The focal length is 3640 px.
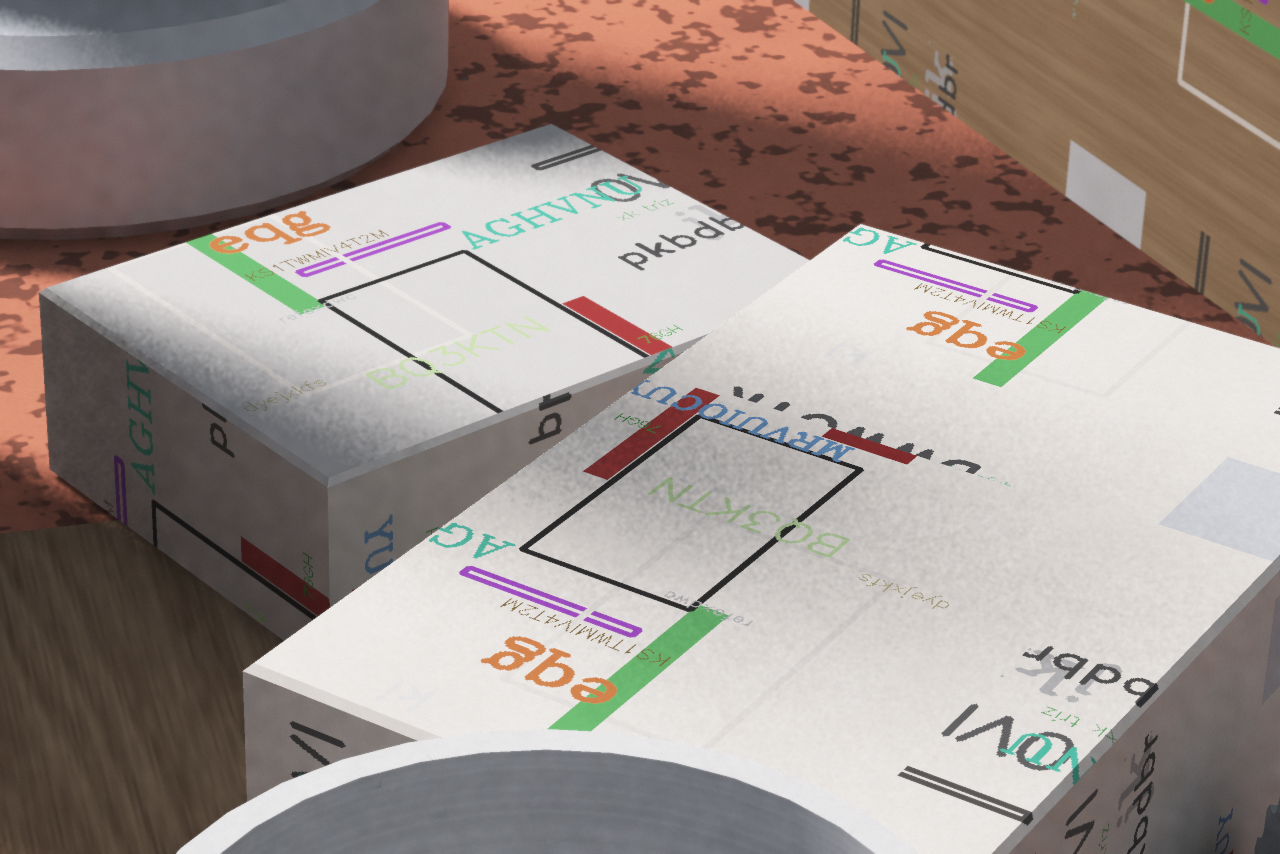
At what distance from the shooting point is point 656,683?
0.351 m

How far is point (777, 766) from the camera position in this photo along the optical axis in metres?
0.340

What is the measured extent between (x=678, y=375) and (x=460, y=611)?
5.5 cm

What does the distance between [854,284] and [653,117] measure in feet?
0.664

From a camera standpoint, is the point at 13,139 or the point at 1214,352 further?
the point at 13,139

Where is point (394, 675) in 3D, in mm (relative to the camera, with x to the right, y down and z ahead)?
(-24, 24, 351)

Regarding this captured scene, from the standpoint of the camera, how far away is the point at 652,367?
1.594ft

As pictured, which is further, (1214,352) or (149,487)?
(149,487)

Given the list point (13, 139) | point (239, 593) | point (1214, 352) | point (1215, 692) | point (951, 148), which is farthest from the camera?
point (951, 148)

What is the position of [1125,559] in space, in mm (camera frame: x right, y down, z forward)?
(50, 14, 374)

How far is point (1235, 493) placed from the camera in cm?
38.6

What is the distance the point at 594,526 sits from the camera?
37.7 cm

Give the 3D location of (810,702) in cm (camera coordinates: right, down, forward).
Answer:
(1.6, 2.6, 34.9)

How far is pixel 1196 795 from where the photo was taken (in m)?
0.372

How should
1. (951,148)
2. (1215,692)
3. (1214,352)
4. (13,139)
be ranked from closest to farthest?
(1215,692)
(1214,352)
(13,139)
(951,148)

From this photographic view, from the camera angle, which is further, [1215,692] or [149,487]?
[149,487]

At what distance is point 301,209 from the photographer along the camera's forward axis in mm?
522

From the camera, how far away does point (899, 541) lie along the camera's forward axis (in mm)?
376

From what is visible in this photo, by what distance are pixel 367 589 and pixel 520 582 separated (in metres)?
0.015

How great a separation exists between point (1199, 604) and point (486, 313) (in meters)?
0.154

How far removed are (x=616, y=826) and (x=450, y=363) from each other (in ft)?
0.602

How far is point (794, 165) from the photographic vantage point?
1.997ft

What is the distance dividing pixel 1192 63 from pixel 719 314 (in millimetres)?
466
